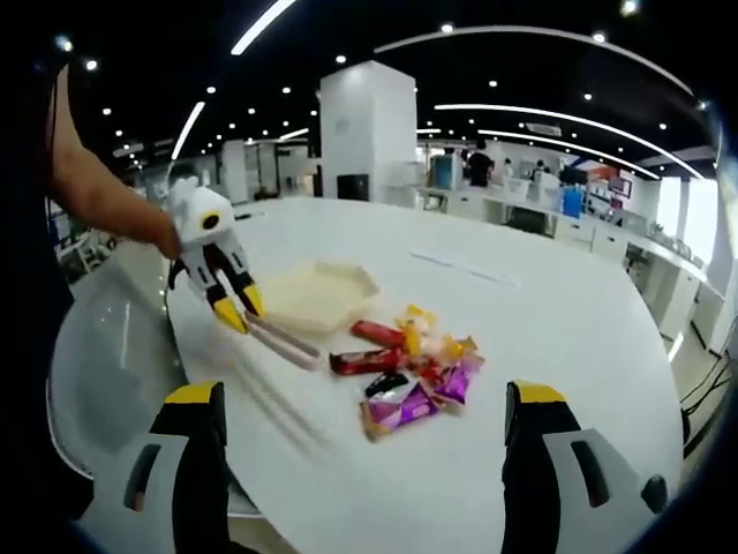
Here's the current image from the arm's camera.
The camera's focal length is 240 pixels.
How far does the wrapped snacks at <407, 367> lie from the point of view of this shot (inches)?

Close to 11.3in.

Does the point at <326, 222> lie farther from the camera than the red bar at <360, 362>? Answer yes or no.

yes

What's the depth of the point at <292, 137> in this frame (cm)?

510.5cm.

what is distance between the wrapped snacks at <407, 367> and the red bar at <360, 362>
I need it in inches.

Around 2.3in.

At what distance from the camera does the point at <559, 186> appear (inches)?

Roughly 66.1in from the viewpoint.

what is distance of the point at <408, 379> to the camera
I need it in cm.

The depth is 27.2cm.

